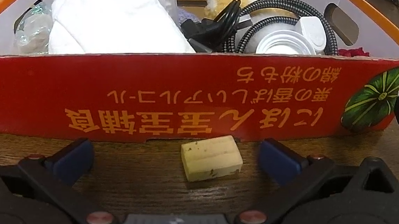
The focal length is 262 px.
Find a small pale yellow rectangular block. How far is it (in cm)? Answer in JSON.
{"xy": [211, 158], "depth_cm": 14.0}
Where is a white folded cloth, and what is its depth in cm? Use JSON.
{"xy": [112, 19], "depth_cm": 15.3}
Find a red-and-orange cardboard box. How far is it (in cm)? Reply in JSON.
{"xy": [143, 103], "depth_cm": 13.3}
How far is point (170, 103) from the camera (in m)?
0.134
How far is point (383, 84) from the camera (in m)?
0.126
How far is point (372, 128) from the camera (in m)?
0.157
